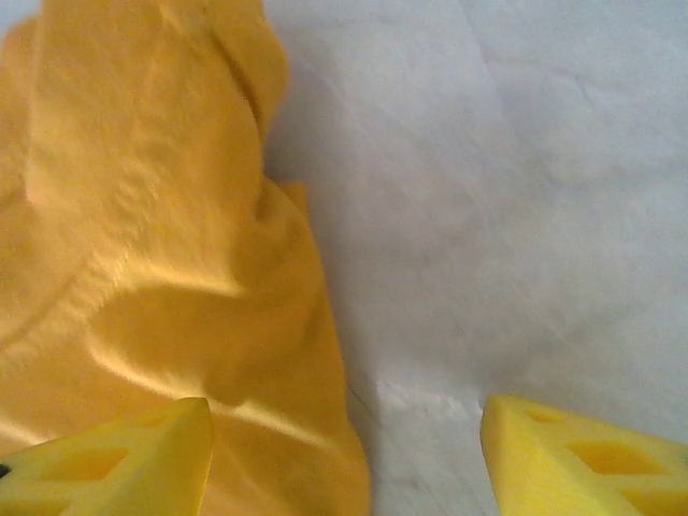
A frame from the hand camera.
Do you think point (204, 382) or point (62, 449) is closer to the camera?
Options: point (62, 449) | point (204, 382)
point (62, 449)
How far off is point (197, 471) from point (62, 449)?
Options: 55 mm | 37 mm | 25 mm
25 mm
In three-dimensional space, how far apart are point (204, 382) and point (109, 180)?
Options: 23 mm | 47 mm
47 mm
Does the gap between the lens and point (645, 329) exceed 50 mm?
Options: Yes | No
Yes
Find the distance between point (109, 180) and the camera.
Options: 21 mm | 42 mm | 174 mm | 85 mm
85 mm
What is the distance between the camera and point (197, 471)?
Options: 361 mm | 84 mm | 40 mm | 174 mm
84 mm
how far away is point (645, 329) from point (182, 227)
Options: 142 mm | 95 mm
95 mm
